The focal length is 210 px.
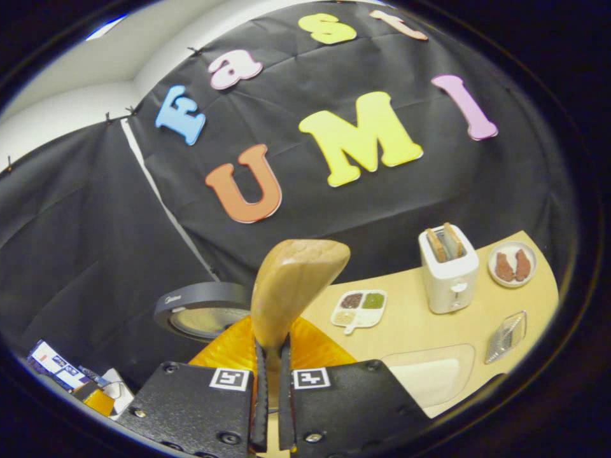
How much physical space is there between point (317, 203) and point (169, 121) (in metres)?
0.809

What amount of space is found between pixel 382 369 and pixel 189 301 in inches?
10.92

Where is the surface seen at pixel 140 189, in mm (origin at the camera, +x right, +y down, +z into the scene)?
(-754, -223, 705)

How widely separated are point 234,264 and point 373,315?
68.3 cm

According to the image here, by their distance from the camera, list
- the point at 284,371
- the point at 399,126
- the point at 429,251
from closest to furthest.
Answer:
the point at 284,371, the point at 429,251, the point at 399,126

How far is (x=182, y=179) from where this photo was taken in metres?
0.763

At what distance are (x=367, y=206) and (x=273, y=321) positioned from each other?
680 mm

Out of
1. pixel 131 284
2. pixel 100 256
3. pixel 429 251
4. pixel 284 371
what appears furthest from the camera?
pixel 131 284

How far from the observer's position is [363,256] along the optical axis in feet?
2.538

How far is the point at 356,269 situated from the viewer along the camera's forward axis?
800 mm

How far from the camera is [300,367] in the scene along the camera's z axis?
7.4cm

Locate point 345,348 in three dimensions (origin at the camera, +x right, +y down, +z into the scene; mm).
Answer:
(128, 365, 464)

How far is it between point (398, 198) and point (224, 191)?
673 millimetres

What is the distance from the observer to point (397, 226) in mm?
697

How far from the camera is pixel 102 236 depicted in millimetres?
688

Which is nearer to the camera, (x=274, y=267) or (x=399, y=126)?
(x=274, y=267)

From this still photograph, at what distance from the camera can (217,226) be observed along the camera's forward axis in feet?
2.782

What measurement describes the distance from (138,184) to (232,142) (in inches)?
20.26

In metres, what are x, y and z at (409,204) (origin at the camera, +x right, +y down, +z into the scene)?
(0.376, -0.098, 0.657)

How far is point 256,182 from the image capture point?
765 millimetres

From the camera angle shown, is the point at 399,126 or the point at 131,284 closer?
the point at 399,126

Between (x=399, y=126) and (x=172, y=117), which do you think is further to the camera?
(x=172, y=117)

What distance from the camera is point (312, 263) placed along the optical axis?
0.079 metres
